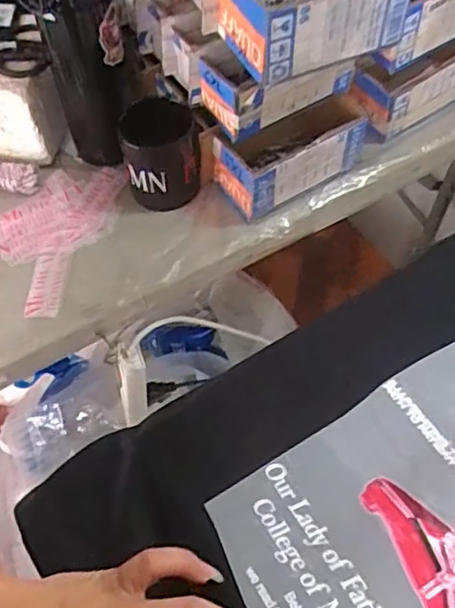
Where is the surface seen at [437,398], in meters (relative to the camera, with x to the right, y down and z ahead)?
(0.146, 0.066, 0.429)

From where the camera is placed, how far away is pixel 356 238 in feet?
4.85

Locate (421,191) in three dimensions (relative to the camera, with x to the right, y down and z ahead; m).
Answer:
(0.344, -0.199, 1.086)

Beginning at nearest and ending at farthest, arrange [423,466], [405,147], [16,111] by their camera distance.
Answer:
1. [423,466]
2. [16,111]
3. [405,147]

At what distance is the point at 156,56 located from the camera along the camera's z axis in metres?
0.71

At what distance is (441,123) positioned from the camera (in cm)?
76.4

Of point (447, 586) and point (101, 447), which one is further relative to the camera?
point (101, 447)

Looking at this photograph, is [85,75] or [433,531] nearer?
[433,531]

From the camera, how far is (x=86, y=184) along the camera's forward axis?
2.359 feet

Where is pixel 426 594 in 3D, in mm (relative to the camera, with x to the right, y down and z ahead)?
(118, 172, 366)

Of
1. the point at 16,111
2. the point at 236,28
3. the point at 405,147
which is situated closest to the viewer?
the point at 236,28

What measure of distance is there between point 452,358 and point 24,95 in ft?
1.66

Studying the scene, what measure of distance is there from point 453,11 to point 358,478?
1.741ft

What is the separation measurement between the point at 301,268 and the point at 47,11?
1.02m

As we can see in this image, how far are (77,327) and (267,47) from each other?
0.32m

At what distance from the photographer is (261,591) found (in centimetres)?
36.9

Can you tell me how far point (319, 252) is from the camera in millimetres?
1486

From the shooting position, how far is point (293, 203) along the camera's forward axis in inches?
27.41

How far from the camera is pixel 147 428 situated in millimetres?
437

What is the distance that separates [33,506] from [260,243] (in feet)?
1.21

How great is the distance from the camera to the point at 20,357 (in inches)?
24.04

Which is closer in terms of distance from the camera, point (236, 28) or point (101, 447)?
point (101, 447)

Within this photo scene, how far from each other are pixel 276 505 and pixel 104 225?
402 mm
